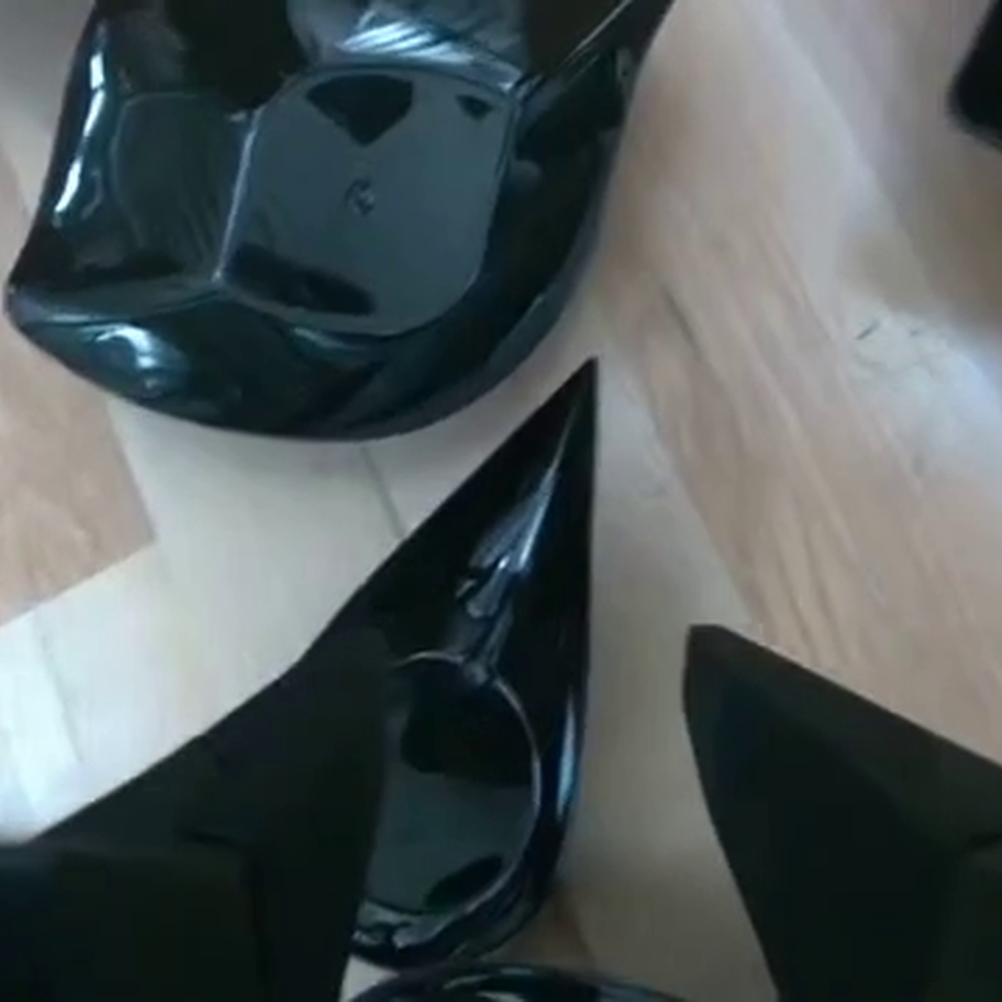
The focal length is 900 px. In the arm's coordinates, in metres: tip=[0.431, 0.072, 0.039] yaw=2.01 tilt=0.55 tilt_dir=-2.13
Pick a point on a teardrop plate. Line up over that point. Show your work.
Teardrop plate: at (494, 697)
Spot straight below the gripper: (560, 651)
Error right in the image ≈ -0.008 m
Error up in the image ≈ -0.006 m
Image right, in the arm's axes = (cos(yaw), sin(yaw)) = (cos(2.01), sin(2.01)) = (-0.425, 0.905)
Image up, in the arm's axes = (-sin(yaw), cos(yaw)) = (-0.905, -0.425)
Move = error right × image right + error up × image up = -0.008 × (-0.425, 0.905) + (-0.006) × (-0.905, -0.425) = (0.009, -0.005) m
New position = tip + move = (0.431, 0.072) + (0.009, -0.005) = (0.440, 0.067) m
Distance to move = √(0.009² + (-0.005)²) = 0.010 m
Lined up to begin with (within 0.02 m)? 0.010 < 0.02, so yes
